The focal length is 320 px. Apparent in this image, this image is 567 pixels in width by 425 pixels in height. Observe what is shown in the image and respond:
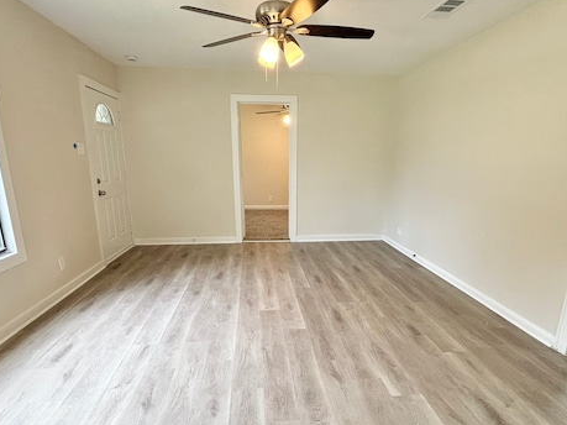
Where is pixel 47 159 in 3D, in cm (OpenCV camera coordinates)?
(-216, -46, 300)

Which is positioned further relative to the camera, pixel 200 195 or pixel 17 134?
pixel 200 195

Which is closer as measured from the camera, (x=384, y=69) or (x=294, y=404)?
(x=294, y=404)

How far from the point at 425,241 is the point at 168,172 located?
3.81 m

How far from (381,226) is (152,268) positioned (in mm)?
3620

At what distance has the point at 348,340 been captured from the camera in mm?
2345

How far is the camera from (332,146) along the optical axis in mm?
5070

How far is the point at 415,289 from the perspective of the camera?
3.30 m

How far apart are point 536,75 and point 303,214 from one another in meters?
3.33

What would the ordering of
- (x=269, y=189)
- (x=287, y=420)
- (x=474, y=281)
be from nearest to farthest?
1. (x=287, y=420)
2. (x=474, y=281)
3. (x=269, y=189)

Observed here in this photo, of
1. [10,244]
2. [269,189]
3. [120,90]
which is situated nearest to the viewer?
[10,244]

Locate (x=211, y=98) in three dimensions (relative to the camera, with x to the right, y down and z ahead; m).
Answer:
(-1.04, -1.63, 4.79)

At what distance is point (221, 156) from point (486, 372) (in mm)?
4167

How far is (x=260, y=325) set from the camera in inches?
101

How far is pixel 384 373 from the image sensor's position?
77.1 inches

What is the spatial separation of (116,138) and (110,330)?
2.94 metres

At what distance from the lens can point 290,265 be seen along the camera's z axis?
410 centimetres

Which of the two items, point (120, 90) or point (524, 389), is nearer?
point (524, 389)

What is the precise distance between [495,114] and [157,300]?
3.62 meters

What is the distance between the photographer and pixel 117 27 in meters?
3.28

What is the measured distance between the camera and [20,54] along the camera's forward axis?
274 centimetres

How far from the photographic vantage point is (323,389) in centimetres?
182

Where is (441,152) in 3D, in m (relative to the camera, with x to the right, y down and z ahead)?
(1.87, -0.69, 3.78)
